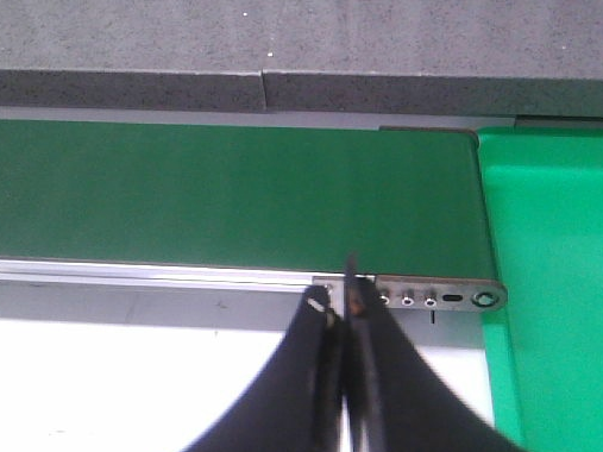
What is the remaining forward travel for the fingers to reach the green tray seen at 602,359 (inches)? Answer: ~8.8 inches
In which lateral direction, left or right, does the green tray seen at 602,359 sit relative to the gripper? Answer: right
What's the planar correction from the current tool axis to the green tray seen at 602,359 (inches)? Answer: 6.9 inches right, then 7.3 inches down
